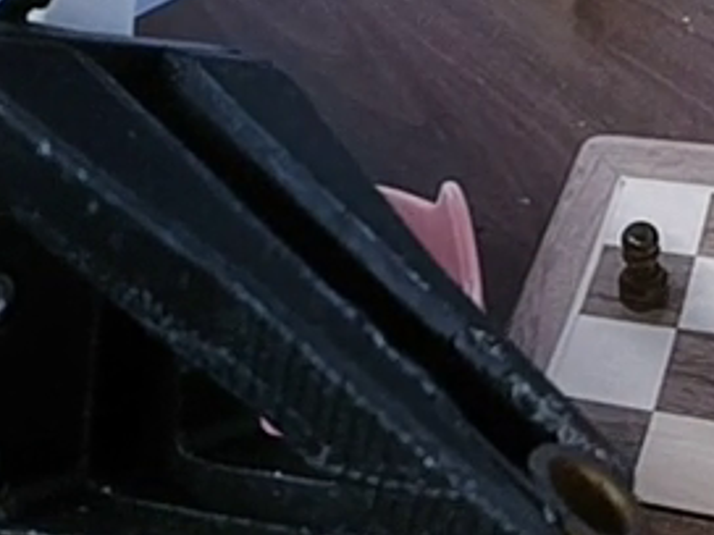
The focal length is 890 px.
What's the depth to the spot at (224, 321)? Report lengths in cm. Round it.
8 cm, roughly.
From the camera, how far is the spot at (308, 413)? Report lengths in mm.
The depth is 75 mm.
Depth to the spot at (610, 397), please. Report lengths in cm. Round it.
Depth: 24 cm.
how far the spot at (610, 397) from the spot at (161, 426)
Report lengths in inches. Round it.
That's roughly 6 in.
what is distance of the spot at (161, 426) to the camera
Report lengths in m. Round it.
About 0.12 m.
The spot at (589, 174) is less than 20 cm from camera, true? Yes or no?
no
